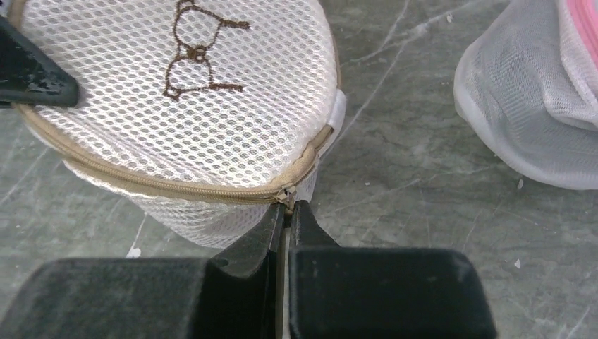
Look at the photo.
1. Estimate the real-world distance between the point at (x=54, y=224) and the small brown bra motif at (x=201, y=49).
0.303 m
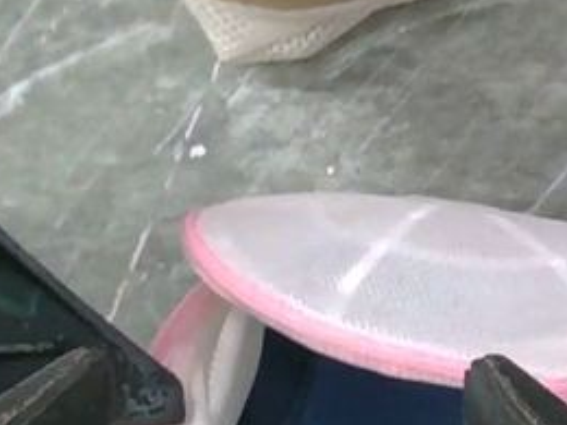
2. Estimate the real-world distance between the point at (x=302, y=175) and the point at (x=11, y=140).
0.166 m
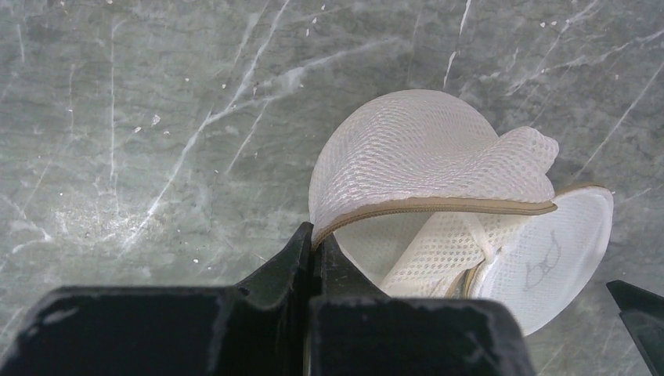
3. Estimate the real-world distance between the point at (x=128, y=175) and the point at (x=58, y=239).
0.063 m
